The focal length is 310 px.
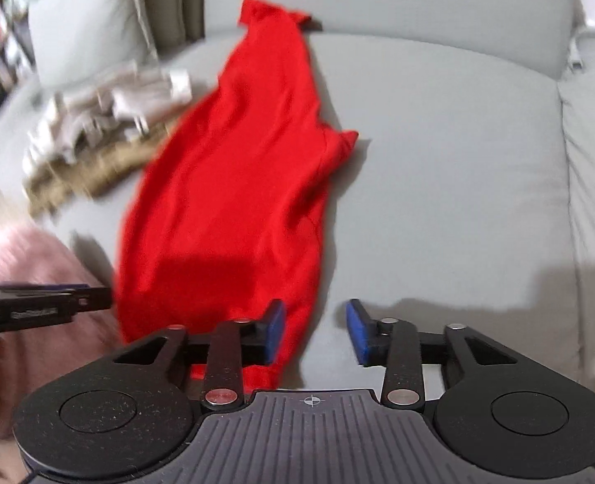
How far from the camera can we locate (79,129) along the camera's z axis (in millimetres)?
328

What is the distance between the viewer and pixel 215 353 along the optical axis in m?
0.08

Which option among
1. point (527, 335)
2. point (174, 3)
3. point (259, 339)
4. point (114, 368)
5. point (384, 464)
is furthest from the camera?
point (174, 3)

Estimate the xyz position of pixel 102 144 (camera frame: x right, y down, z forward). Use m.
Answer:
(-0.288, -0.143, 0.365)

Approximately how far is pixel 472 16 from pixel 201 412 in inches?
24.86

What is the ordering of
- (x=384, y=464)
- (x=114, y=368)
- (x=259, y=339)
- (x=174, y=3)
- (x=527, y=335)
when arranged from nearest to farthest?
(x=384, y=464) → (x=114, y=368) → (x=259, y=339) → (x=527, y=335) → (x=174, y=3)

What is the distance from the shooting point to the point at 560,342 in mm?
191

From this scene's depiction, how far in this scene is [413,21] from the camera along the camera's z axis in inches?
16.94

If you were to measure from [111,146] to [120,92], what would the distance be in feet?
0.27

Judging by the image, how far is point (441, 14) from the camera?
15.47 inches

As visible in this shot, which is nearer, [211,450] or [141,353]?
[211,450]

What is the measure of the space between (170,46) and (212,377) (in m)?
0.87

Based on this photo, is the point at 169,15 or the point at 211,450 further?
the point at 169,15

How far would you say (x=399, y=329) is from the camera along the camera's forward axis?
92 mm

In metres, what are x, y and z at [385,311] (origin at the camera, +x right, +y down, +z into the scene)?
(0.076, 0.061, 0.254)

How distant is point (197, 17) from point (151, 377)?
2.868 feet

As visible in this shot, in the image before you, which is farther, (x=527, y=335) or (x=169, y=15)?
(x=169, y=15)

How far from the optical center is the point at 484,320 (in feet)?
0.74

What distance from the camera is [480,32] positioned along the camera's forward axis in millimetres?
377

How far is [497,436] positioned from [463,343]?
0.04 meters

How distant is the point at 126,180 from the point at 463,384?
45.1cm

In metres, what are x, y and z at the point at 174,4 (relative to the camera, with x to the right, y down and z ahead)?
(-0.331, -0.617, 0.567)

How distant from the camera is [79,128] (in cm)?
32.8
